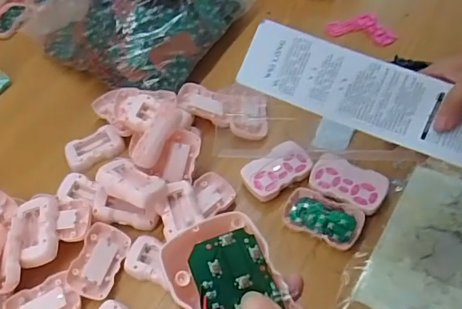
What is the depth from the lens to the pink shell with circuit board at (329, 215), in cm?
56.7
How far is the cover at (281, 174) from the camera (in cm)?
61.4
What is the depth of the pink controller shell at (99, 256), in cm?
57.2
